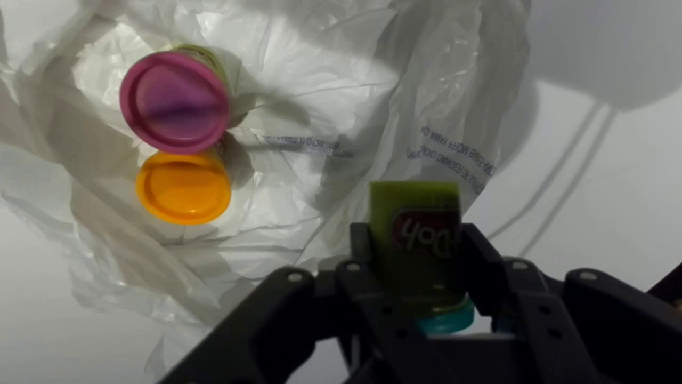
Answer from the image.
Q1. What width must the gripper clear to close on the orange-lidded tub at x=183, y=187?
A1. About 5.0 cm across.

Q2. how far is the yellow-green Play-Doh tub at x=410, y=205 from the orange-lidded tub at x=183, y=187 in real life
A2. Just about 13.5 cm.

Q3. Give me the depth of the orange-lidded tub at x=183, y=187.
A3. 22.2 cm or so.

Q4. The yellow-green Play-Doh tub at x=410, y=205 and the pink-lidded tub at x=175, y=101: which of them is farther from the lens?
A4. My answer is the pink-lidded tub.

